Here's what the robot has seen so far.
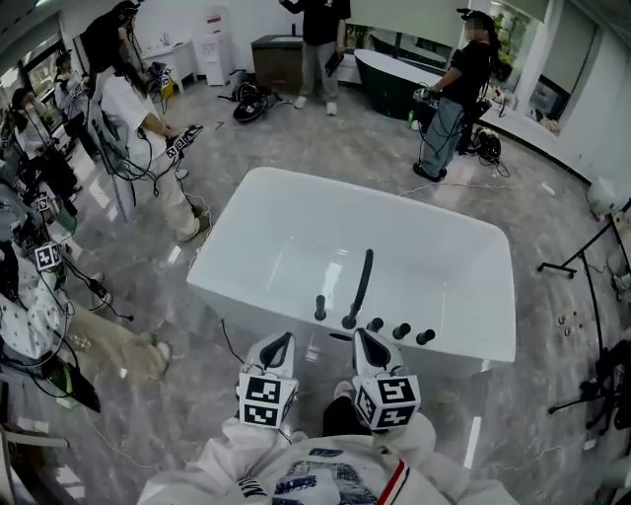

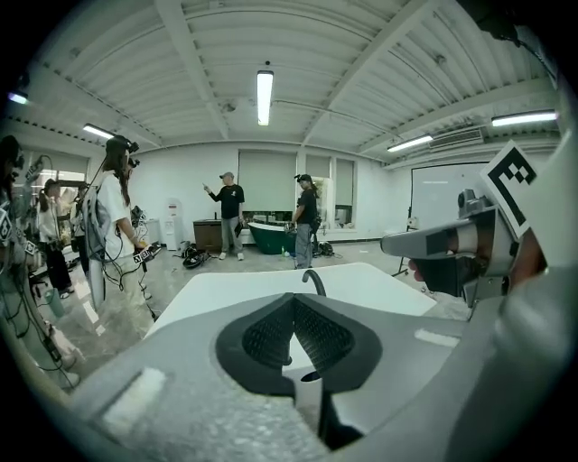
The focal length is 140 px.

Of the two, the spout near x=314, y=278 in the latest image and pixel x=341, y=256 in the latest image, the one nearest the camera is the spout near x=314, y=278 in the latest image.
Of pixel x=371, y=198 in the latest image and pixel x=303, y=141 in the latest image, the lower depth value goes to pixel x=303, y=141 in the latest image.
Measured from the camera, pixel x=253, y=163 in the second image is 3.02 m away.
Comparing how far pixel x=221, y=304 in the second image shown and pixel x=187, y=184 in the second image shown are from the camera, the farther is pixel x=187, y=184 in the second image shown.
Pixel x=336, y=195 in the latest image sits 3.58 m from the camera.
